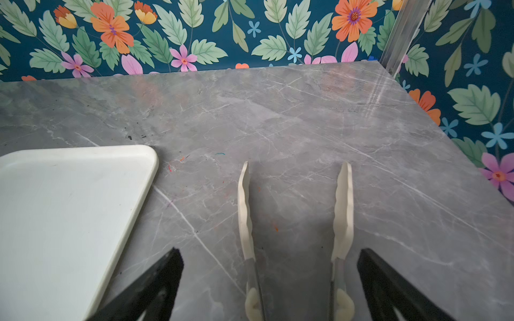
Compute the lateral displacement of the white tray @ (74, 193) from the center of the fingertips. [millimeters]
Left 222 mm

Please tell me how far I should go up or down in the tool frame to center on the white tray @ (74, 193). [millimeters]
Down 42 mm

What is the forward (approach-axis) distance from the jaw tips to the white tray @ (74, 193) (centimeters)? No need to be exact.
11 cm

